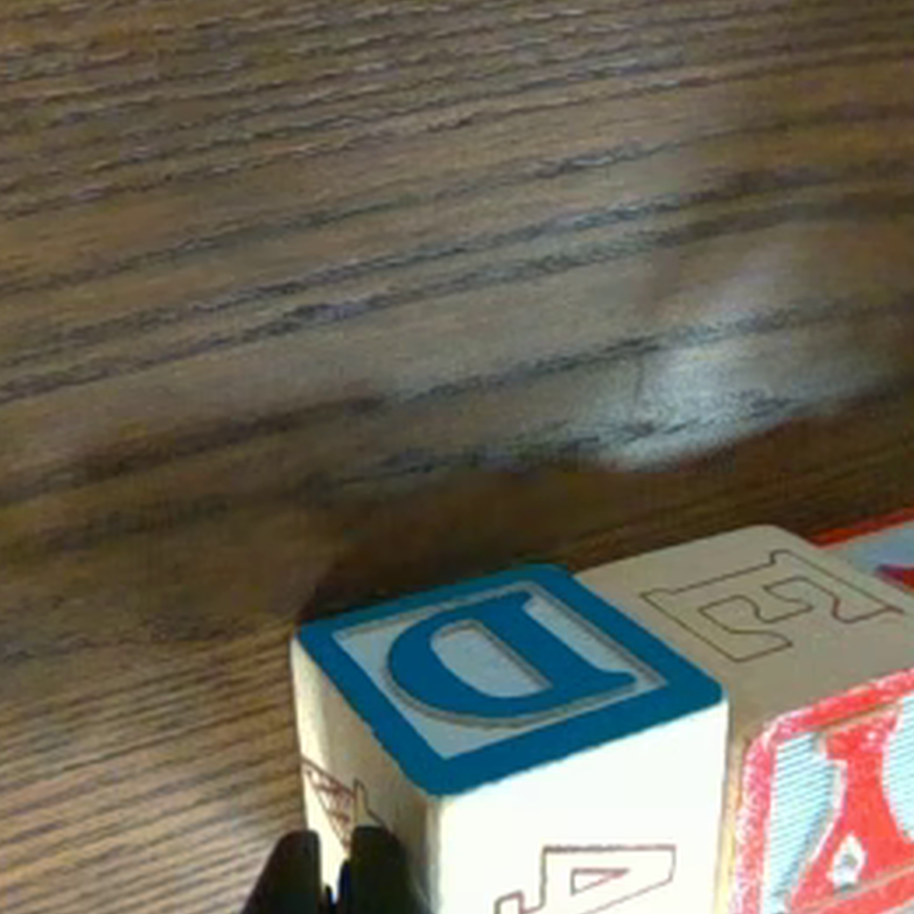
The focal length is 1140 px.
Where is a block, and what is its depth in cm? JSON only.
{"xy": [852, 667], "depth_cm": 10.3}
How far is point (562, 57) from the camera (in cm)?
10.2
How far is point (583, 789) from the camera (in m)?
0.09
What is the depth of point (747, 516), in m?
0.13
